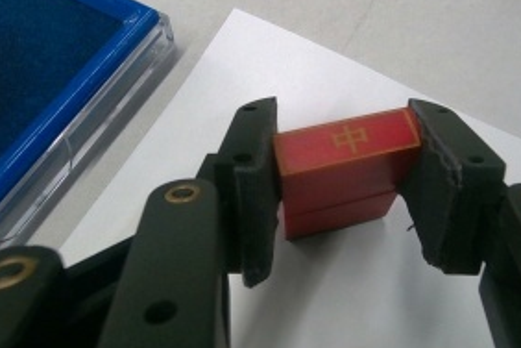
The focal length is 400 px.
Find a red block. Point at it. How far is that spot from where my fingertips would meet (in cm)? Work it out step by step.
Where the fingertips would meet: pixel (331, 154), depth ≈ 10.8 cm
Red block: pixel (342, 173), depth ≈ 8.4 cm
Forward = object depth - fingertip depth = 8.4 - 10.8 = -2.4 cm
Right of the fingertips ≈ 0.1 cm
Down from the fingertips ≈ 0.5 cm
Distance = √(forward² + right² + down²) = √((-2.4)² + 0.1² + 0.5²) = 2.5 cm
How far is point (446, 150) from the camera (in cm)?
7.8
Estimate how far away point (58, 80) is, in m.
0.120
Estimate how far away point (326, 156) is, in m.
0.080
